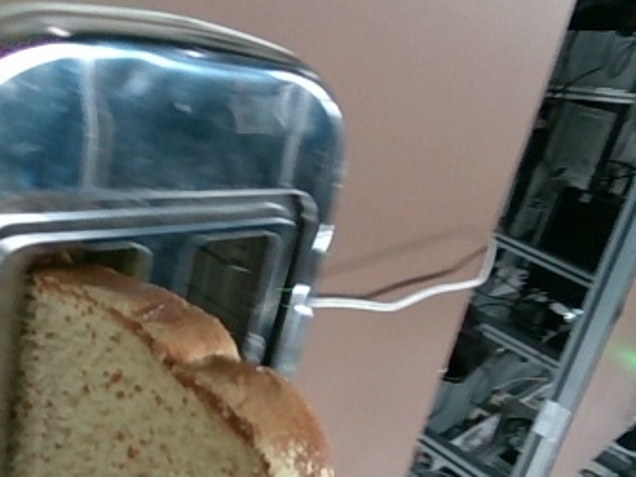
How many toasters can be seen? Just one
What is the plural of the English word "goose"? Geese
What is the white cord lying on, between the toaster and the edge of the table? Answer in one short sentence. The white cord is lying on the pinkish-brown tabletop.
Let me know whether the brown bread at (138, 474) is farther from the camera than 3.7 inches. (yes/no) Yes
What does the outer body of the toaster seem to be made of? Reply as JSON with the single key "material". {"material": "metal"}
